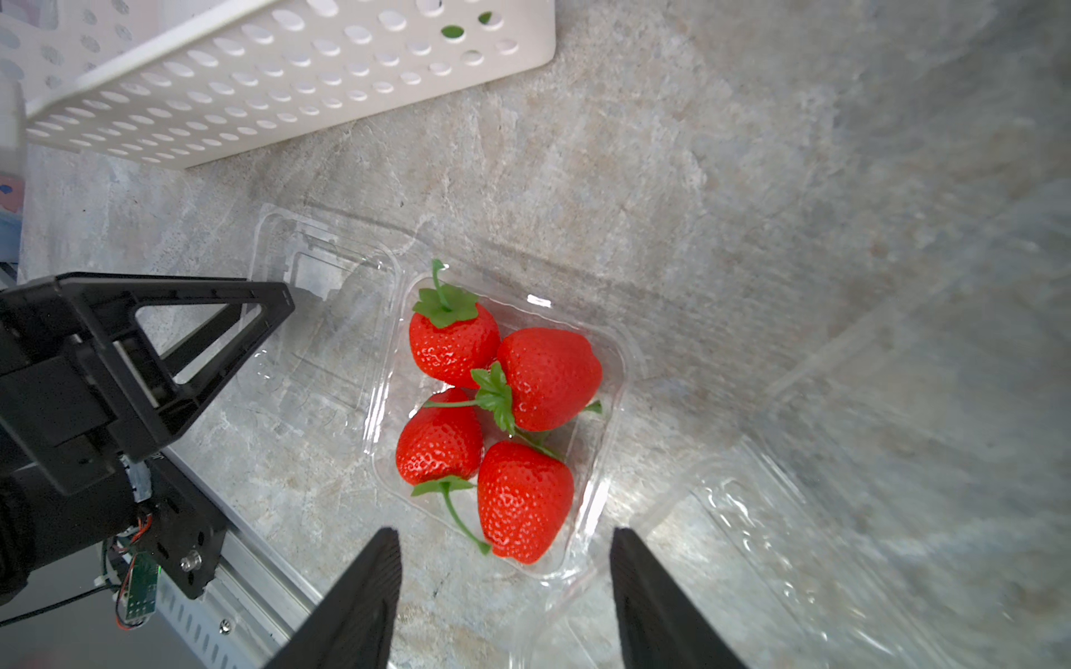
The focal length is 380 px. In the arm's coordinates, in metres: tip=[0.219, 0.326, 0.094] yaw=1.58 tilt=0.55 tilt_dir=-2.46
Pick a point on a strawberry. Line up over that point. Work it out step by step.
Strawberry: at (526, 484)
Spot straight below the gripper: (568, 462)
Offset right in the picture ≈ -0.013 m
Offset up in the picture ≈ -0.004 m
Picture right, in the arm's axes = (cos(yaw), sin(yaw)) = (cos(1.58), sin(1.58)) = (-0.009, 1.000)
Picture up, in the arm's axes = (-sin(yaw), cos(yaw)) = (-1.000, -0.009)
Move = offset right × picture right + offset up × picture up = -0.013 × (-0.009, 1.000) + (-0.004) × (-1.000, -0.009) = (0.004, -0.013) m
Goal = tip + move = (0.219, 0.326) + (0.004, -0.013) = (0.223, 0.313) m
Distance to move = √(0.004² + (-0.013)²) = 0.014 m
Already lined up (within 0.02 m)? 0.014 < 0.02, so yes
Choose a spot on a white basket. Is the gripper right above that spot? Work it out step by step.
White basket: at (265, 71)
Spot straight below the gripper: (568, 462)
Offset right in the picture ≈ -0.116 m
Offset up in the picture ≈ 0.147 m
Picture right, in the arm's axes = (cos(yaw), sin(yaw)) = (cos(1.58), sin(1.58)) = (-0.009, 1.000)
Picture up, in the arm's axes = (-sin(yaw), cos(yaw)) = (-1.000, -0.009)
Move = offset right × picture right + offset up × picture up = -0.116 × (-0.009, 1.000) + 0.147 × (-1.000, -0.009) = (-0.146, -0.117) m
Goal = tip + move = (0.219, 0.326) + (-0.146, -0.117) = (0.073, 0.209) m
Distance to move = √((-0.146)² + (-0.117)²) = 0.187 m
Lined up (within 0.02 m)? 0.187 ≥ 0.02, so no
